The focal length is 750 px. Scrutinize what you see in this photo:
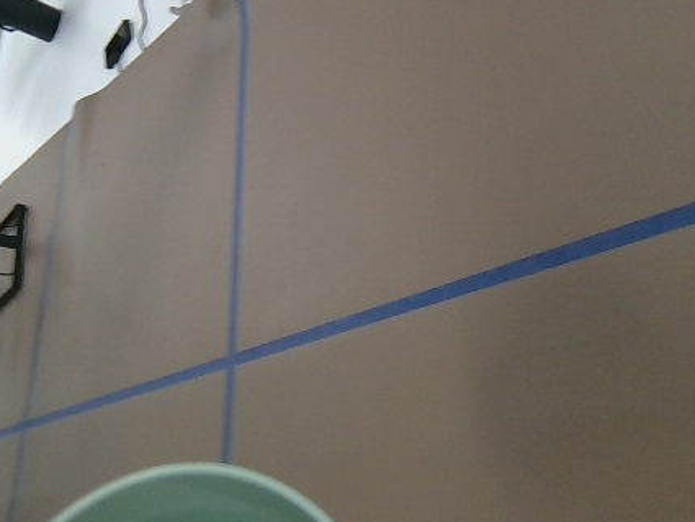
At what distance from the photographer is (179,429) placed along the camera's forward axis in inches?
24.28

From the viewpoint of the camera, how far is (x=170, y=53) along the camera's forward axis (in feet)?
2.603

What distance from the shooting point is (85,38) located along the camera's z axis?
1335 mm

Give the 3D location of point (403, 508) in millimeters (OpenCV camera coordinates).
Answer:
(31, 139, 431)

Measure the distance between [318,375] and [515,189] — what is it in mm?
184

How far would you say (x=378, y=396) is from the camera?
464 millimetres

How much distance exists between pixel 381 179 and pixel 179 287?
9.91 inches

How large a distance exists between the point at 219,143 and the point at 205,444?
0.264 metres

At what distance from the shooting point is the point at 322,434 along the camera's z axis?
0.491 m

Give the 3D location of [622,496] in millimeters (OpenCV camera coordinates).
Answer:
(122, 105, 344)

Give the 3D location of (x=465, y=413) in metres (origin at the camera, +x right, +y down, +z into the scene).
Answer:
(0.064, 0.082, 0.415)

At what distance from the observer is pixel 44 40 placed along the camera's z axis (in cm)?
149.1

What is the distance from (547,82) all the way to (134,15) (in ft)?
3.067

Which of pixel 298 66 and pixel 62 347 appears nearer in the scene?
pixel 298 66

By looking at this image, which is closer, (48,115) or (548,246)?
(548,246)

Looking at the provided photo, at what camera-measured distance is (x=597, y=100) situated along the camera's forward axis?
398 mm

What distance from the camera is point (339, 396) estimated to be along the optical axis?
0.488 metres

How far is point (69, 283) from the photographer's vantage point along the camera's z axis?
0.853 metres

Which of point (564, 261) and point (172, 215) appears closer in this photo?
point (564, 261)

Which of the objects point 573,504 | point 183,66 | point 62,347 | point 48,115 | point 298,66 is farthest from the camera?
point 48,115

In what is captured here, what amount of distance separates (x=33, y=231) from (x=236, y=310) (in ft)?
1.689

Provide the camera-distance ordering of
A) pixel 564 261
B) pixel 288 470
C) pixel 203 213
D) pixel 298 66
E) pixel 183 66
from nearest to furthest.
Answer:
pixel 564 261, pixel 288 470, pixel 298 66, pixel 203 213, pixel 183 66

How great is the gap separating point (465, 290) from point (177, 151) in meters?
0.399
